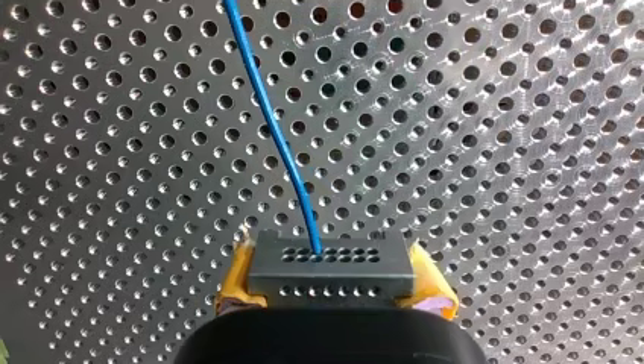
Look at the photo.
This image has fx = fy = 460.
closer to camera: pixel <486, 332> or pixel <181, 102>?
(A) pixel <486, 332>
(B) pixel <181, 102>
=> (B)
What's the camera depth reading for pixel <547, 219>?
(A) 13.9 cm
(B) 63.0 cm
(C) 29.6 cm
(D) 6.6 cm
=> (C)
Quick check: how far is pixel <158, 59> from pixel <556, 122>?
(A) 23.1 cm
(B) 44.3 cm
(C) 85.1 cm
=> (A)
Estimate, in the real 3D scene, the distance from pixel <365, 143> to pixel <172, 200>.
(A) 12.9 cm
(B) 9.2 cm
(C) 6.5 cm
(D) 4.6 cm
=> (A)
